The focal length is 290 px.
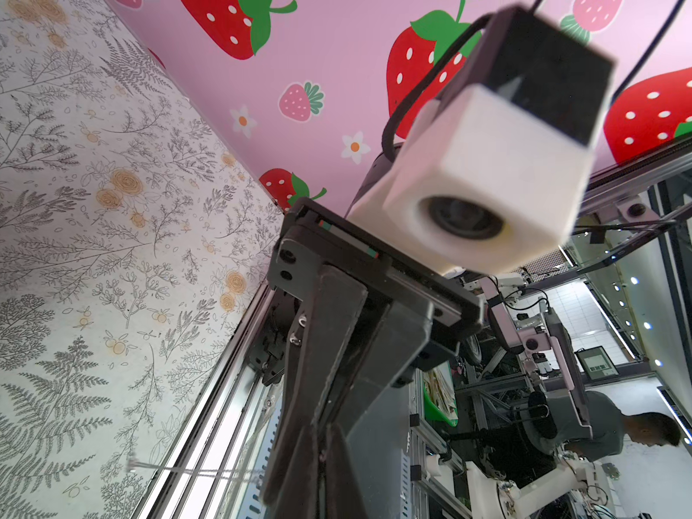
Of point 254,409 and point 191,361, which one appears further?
point 254,409

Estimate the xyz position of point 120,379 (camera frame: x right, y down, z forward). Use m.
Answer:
(-0.246, 0.122, 0.299)

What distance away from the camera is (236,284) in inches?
18.76

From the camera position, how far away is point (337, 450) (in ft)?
0.253

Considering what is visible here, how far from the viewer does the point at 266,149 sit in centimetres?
66.3

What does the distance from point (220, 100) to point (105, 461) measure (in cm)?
61.3

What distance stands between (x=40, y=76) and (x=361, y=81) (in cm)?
48.1

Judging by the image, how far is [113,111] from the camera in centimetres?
42.7

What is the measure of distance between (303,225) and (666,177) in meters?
0.721

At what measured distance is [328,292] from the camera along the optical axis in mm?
117

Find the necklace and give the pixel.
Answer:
(196, 470)

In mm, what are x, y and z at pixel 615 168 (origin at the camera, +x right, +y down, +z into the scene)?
(503, -158, 579)

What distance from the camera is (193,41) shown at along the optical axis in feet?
1.839

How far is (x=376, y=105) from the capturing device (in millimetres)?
586

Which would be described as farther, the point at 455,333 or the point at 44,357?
the point at 44,357

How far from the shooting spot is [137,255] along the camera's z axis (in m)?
0.367

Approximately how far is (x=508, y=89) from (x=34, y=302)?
0.407 m

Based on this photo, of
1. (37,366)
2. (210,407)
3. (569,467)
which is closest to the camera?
(37,366)
